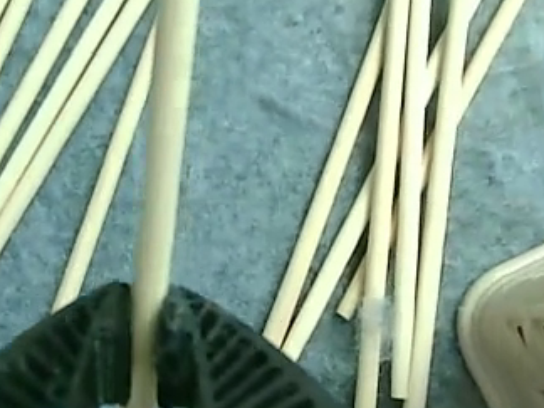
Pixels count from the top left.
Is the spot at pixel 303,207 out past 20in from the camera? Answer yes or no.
no
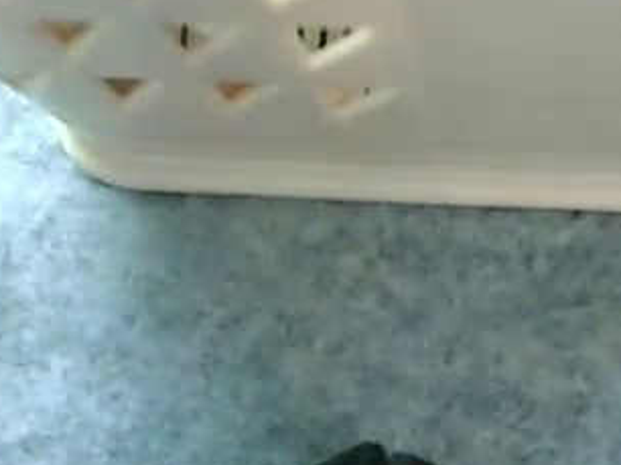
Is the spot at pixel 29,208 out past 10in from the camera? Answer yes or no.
no
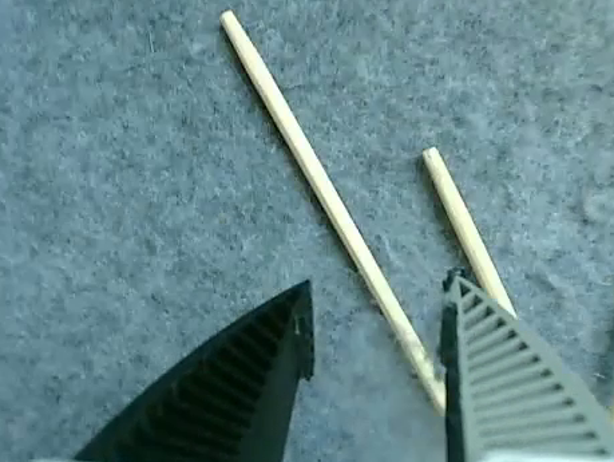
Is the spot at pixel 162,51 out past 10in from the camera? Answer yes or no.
no
